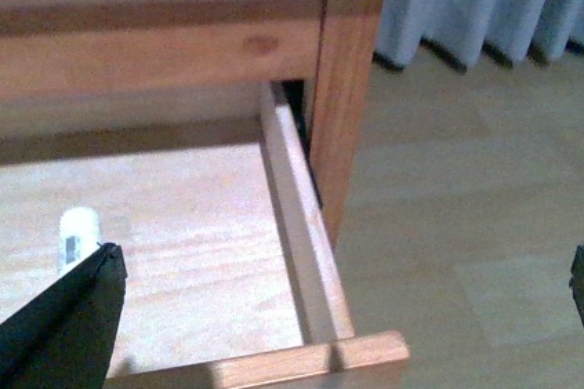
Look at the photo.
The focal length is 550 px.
Counting only the direction the gripper points, the drawer near (242, 366) is ahead of the jaw tips by eight centimetres.
Relative to the end effector, the drawer near (242, 366) falls on the left.
